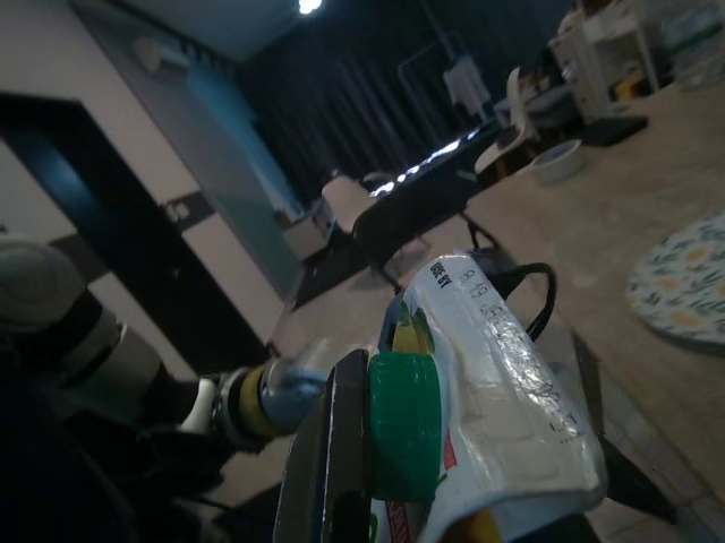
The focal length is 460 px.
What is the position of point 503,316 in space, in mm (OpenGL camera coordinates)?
(26, -9, -84)

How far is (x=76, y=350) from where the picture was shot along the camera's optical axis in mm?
324

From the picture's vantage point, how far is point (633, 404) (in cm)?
31.0

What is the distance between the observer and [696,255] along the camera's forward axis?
0.395 metres

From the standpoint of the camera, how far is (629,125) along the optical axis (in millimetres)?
771

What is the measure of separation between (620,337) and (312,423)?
36.2cm

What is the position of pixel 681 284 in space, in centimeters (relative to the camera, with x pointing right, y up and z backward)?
(26.0, -1.5, -37.4)

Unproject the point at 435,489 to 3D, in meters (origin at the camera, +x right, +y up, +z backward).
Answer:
(0.012, -0.036, -0.073)

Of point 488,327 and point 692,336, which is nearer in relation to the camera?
point 488,327

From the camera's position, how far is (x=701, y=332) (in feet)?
1.040

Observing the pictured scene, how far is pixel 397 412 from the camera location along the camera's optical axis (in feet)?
0.260

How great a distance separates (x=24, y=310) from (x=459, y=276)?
31.1 cm

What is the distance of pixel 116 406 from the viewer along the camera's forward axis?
0.352 meters

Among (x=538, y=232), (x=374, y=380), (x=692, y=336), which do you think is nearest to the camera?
(x=374, y=380)

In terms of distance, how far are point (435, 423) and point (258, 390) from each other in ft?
1.042

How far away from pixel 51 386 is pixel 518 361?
1.166 feet

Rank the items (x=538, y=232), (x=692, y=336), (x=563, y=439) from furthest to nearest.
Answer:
1. (x=538, y=232)
2. (x=692, y=336)
3. (x=563, y=439)

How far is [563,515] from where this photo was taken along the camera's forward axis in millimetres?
62

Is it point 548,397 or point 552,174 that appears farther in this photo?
point 552,174

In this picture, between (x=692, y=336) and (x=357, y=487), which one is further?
(x=692, y=336)

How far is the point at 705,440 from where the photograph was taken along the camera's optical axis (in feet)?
0.855

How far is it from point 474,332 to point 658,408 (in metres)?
0.280

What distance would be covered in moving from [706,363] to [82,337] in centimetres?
42.7
